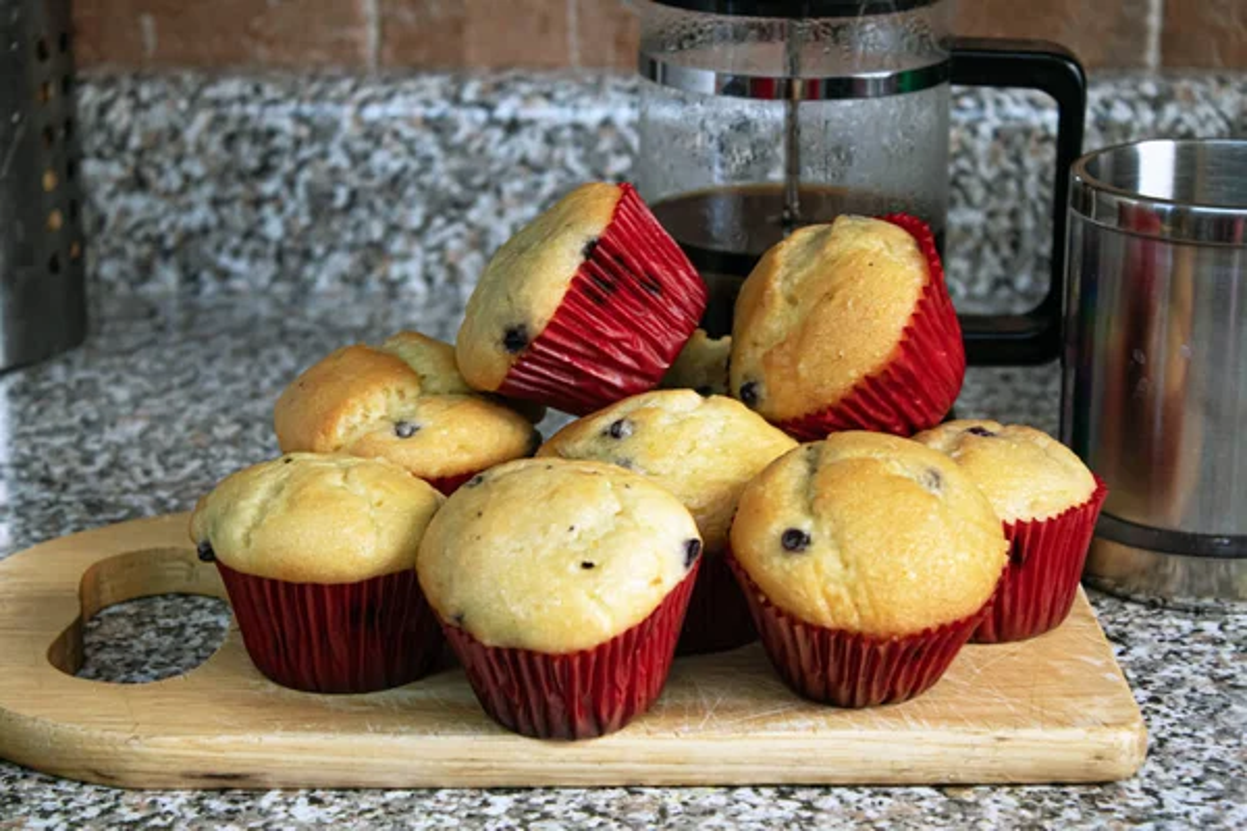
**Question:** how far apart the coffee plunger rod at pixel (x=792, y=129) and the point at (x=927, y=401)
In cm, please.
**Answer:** Close to 13.6 centimetres.

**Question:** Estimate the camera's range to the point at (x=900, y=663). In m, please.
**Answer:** Roughly 0.710 metres from the viewpoint.

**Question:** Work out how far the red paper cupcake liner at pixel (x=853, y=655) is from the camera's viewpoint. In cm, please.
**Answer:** Its depth is about 70.8 centimetres.

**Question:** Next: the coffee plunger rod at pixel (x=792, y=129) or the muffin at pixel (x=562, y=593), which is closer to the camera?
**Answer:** The nearer one is the muffin.

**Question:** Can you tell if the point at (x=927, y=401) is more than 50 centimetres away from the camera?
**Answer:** yes

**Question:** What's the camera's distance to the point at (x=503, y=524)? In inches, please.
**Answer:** Its depth is about 27.6 inches.

